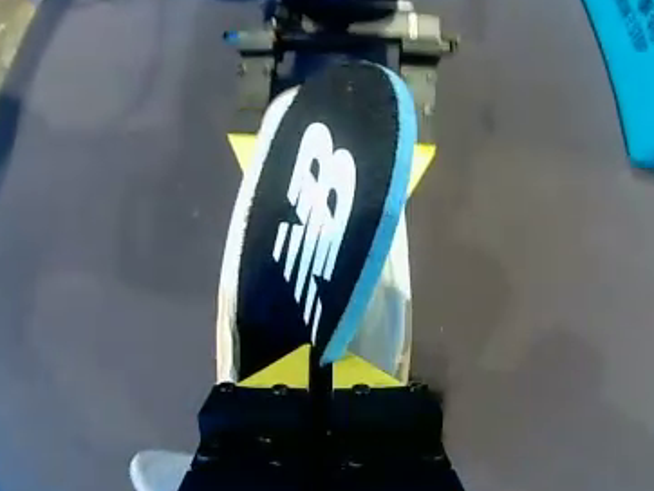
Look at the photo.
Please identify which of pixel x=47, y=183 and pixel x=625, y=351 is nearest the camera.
Pixel x=625, y=351 is in front.
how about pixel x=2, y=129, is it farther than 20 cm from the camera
yes
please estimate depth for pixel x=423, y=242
The depth is 24.4 cm.
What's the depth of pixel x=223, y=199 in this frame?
The camera is 25.5 cm from pixel x=223, y=199.
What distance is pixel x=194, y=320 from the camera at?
Approximately 24.3 cm.
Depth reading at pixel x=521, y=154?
It's 25.0 cm away.
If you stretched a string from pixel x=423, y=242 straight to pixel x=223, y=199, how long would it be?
Estimated: 13.9 cm.
